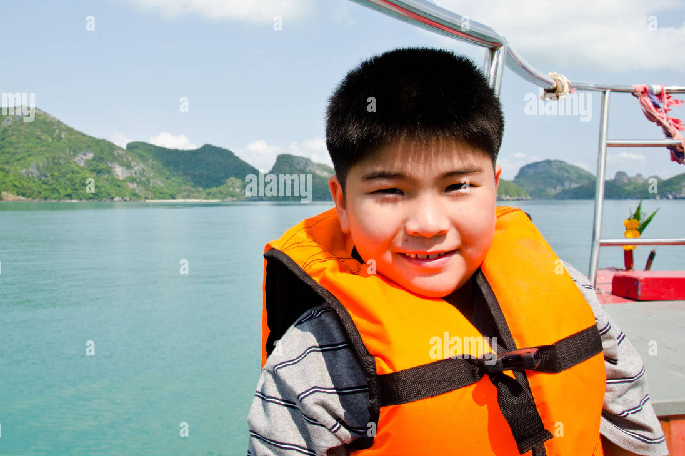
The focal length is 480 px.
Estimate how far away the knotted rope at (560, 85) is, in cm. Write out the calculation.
Edge pixels: (544, 91), (575, 91)
Real span ≈ 14.5 cm
Span in the image = 575 - 544 = 31 px
Distance from the camera = focal length × real span / span in the image = 480 × 14.5 / 31 = 224.5 cm
